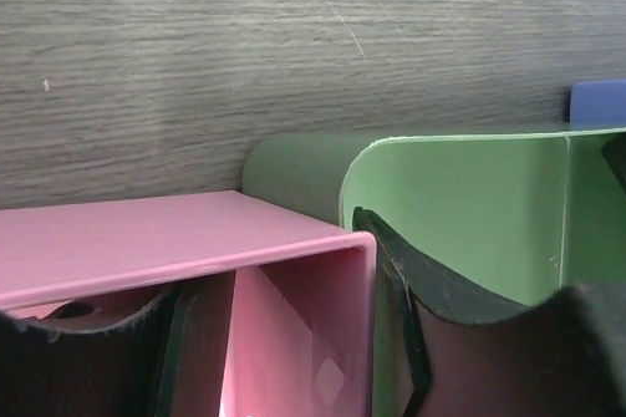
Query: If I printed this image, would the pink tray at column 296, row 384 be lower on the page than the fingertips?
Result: yes
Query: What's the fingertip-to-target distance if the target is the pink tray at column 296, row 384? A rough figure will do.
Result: about 5 centimeters
